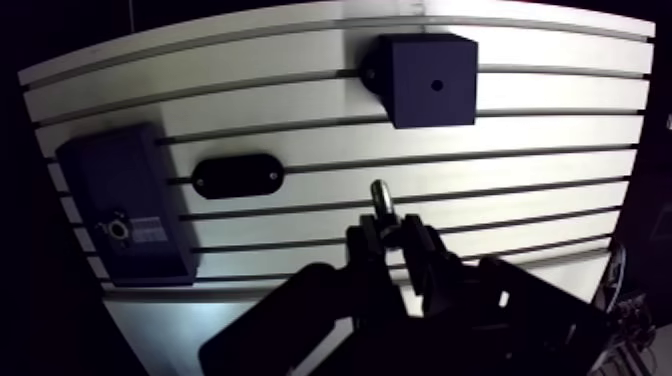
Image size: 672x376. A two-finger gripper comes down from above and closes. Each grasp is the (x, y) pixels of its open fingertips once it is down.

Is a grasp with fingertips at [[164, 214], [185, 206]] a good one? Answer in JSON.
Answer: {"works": true}

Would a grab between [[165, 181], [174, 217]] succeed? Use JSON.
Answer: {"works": false, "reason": "too_narrow"}

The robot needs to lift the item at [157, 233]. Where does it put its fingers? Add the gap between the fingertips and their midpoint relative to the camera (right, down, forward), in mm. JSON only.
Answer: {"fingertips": [[116, 121], [123, 149]], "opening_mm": 35, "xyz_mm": [-227, -64, 387]}

